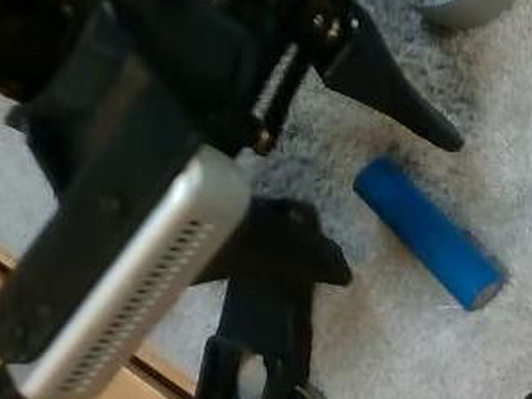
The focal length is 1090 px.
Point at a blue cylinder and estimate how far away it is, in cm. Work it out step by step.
Position in the image: (443, 247)
Endpoints: (366, 166), (491, 297)
Span in pixels = √((491 - 366)² + (297 - 166)²) = 181 px
Physical span ≈ 6.6 cm
Distance = focal length · physical span / span in pixels = 1090 · 6.6 / 181 = 39.7 cm
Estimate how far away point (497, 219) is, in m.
0.385
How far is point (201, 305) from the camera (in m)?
0.445
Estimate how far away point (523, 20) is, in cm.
39.1
